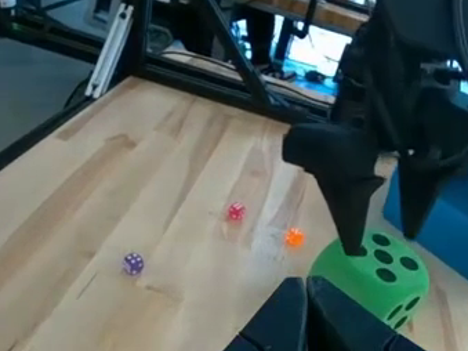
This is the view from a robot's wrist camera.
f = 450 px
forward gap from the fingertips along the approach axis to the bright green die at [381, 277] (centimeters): 22.7
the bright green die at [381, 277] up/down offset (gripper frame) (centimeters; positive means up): -11.0
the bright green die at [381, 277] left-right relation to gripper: right
